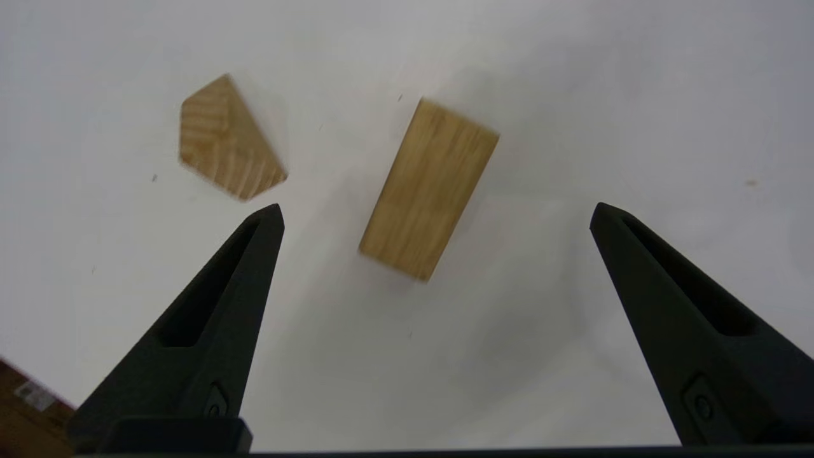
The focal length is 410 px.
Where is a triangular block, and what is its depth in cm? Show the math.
Location: (226, 140)
Edge pixels: (191, 95), (252, 198)
Span in the image = √((252 − 191)² + (198 − 95)²) = 120 px
True span ≈ 4.7 cm
Distance from the camera = focal length × true span ÷ span in the image = 410 × 4.7 ÷ 120 = 16.1 cm
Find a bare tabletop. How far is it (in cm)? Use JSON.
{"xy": [572, 95], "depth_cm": 15.5}
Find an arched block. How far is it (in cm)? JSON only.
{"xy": [428, 188], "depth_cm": 14.1}
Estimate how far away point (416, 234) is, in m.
0.146
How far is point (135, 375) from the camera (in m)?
0.068
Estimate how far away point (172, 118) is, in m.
0.173
